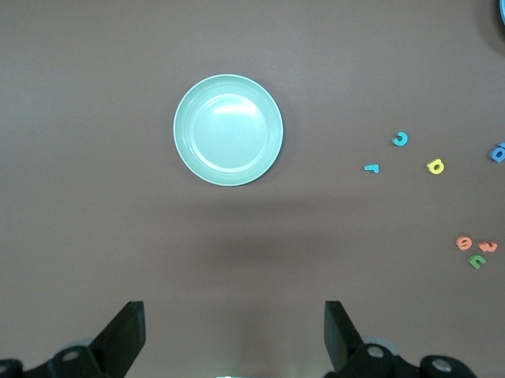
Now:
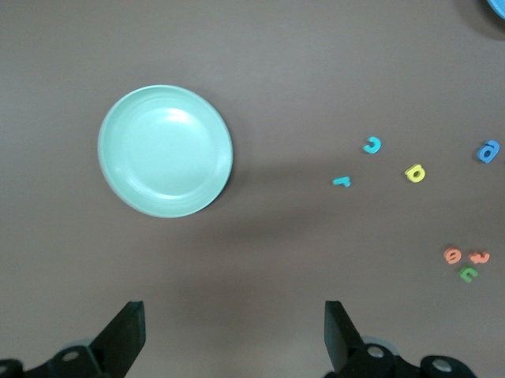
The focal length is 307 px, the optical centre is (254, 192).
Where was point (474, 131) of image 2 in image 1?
[489, 134]
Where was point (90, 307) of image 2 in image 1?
[143, 261]
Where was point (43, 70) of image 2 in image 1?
[135, 56]
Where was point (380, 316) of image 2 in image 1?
[396, 292]
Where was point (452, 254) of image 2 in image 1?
[463, 241]
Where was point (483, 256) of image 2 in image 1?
[491, 245]
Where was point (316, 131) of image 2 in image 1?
[354, 124]
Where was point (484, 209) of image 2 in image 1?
[494, 203]
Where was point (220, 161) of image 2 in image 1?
[270, 143]
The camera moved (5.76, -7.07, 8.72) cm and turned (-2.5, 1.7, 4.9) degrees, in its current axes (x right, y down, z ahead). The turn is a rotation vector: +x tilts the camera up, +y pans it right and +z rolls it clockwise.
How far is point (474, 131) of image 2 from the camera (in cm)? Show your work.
Match in image 1: (489, 134)
Lens distortion: small
Corrected for the turn = (489, 134) rotated by (2.5, -1.7, -4.9) degrees = (471, 102)
Parallax in y = 102 - 131 = -29 px
Pixels from centre = 102 - 192 = -90 px
Depth = (focal length * move down - pixels from centre * move ahead) / parallax = (307 * (-7.07) - (-90) * 8.72) / (-29) = (-2170.49 - (-784.8)) / (-29) = -1385.69 / (-29) = 47.8 cm
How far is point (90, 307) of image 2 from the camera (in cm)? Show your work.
Match in image 1: (143, 261)
Lens distortion: small
Corrected for the turn = (143, 261) rotated by (2.5, -1.7, -4.9) degrees = (139, 257)
Parallax in y = 257 - 307 = -50 px
Pixels from centre = 257 - 192 = 65 px
Depth = (focal length * move down - pixels from centre * move ahead) / parallax = (307 * (-7.07) - 65 * 8.72) / (-50) = (-2170.49 - 566.8) / (-50) = -2737.29 / (-50) = 54.7 cm
